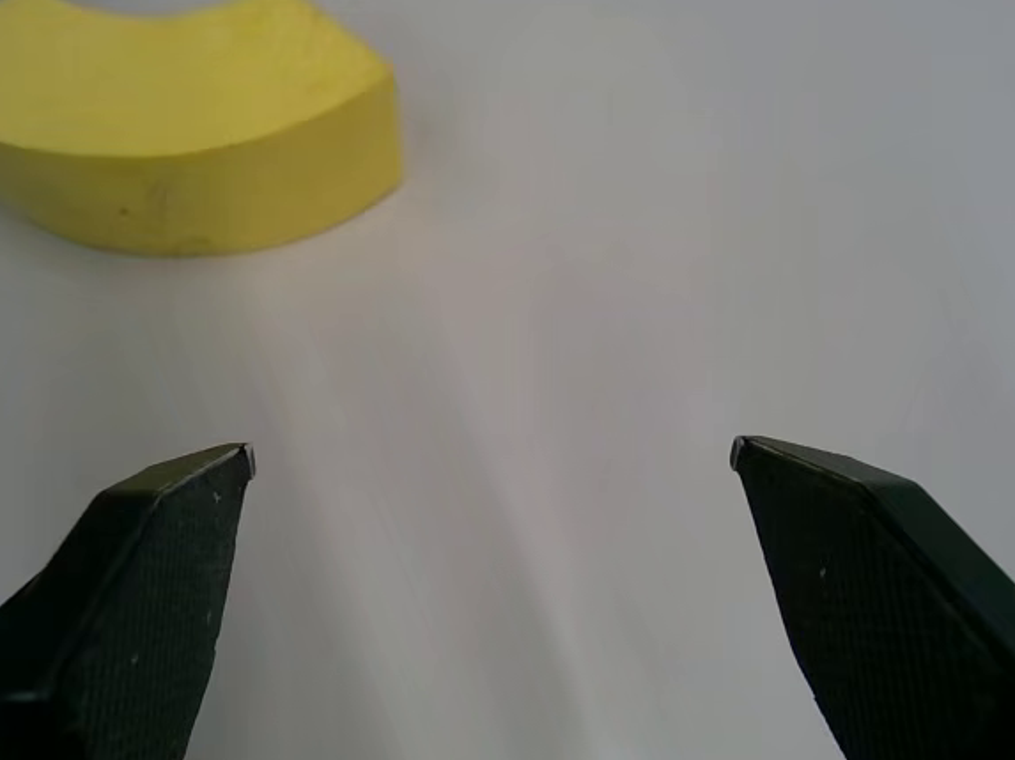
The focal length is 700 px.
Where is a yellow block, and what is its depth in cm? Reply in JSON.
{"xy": [160, 139], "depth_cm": 17.0}
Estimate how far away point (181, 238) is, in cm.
19.1
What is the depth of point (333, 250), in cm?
20.2
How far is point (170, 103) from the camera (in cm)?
17.4
